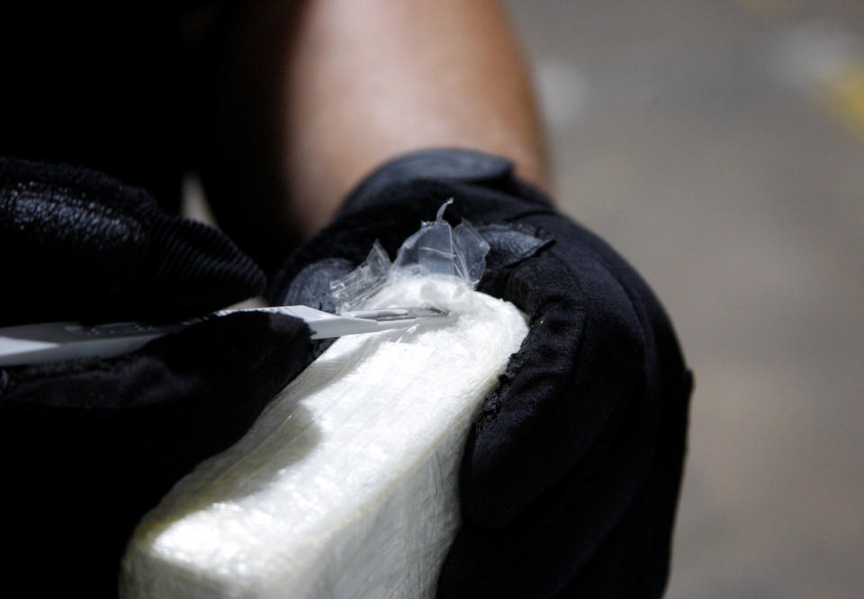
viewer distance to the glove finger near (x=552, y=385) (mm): 370
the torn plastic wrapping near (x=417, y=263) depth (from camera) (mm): 409
